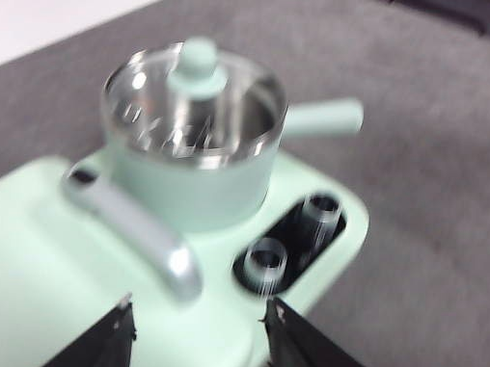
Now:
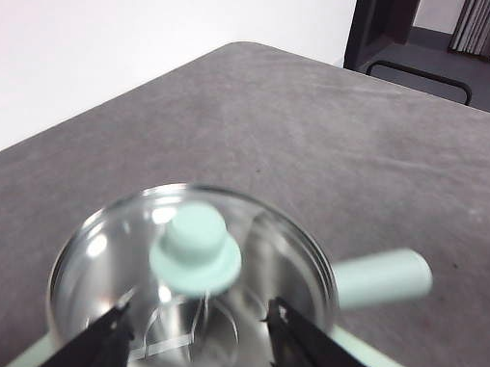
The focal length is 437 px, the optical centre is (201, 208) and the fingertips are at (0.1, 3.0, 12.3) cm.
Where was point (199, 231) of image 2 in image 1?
[199, 56]
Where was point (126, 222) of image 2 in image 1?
[157, 68]
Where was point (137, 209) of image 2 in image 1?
[165, 59]
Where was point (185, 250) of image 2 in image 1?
[190, 68]
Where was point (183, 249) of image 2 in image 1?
[188, 67]
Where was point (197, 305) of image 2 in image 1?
[197, 135]
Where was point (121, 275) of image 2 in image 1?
[152, 108]
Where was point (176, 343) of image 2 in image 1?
[183, 148]
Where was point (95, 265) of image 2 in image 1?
[137, 95]
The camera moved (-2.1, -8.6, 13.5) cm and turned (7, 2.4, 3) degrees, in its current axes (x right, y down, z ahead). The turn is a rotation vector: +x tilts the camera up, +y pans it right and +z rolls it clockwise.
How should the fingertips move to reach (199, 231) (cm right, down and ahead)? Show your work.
In image 1: (199, 56)
Lens distortion: small
Without the rotation = (199, 56) rotated by (-7, -2.4, -3) degrees = (175, 114)
Shift in y = 114 - 231 = -117 px
Pixels from centre = 114 - 208 = -94 px
Depth = (focal length · move down - pixels from centre · move ahead) / shift = (437 · (-8.6) - (-94) · 13.5) / (-117) = (-3758.2 - (-1269)) / (-117) = -2489.2 / (-117) = 21.3 cm
Right of the camera = (x - centre x) · depth / focal length = (199 - 201) · 21.3 / 437 = -0.1 cm
Down from the camera = (y - centre y) · depth / focal length = (231 - 208) · 21.3 / 437 = 1.1 cm
From the fingertips = (right, down, depth) - fingertips = (-0.1, 1.1, 21.3) - (0.1, 3.0, 12.3) = (-0.2, -1.9, 9.0) cm
Is that point where the fingertips would close? no
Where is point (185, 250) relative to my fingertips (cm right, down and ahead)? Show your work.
In image 1: (190, 68)
Lens distortion: small
Without the rotation = (190, 68) rotated by (-7, -2.4, -3) degrees = (167, 126)
Shift in y = 126 - 250 = -124 px
Pixels from centre = 126 - 208 = -82 px
Depth = (focal length · move down - pixels from centre · move ahead) / shift = (437 · (-8.6) - (-82) · 13.5) / (-124) = (-3758.2 - (-1107)) / (-124) = -2651.2 / (-124) = 21.4 cm
Right of the camera = (x - centre x) · depth / focal length = (185 - 201) · 21.4 / 437 = -0.8 cm
Down from the camera = (y - centre y) · depth / focal length = (250 - 208) · 21.4 / 437 = 2.1 cm
From the fingertips = (right, down, depth) - fingertips = (-0.8, 2.1, 21.4) - (0.1, 3.0, 12.3) = (-0.9, -0.9, 9.1) cm
Is that point where the fingertips would close? no
